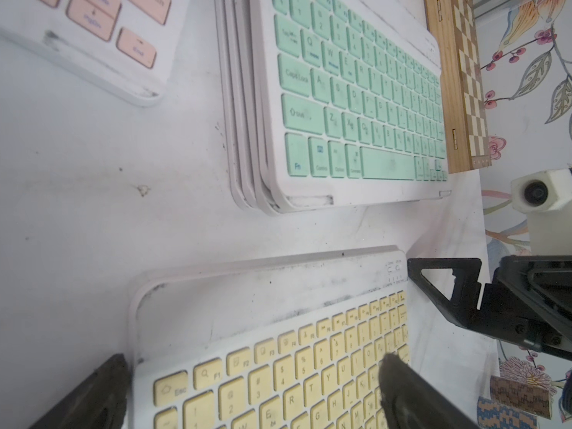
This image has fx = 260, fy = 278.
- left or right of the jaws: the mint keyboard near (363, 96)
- right
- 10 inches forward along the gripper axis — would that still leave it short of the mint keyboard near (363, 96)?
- no
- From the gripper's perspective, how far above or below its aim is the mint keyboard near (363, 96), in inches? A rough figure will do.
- up 3 inches
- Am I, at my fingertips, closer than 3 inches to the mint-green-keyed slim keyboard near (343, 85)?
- no
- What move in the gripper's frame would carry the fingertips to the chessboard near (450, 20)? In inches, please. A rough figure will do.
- right 10 inches, up 6 inches, forward 13 inches
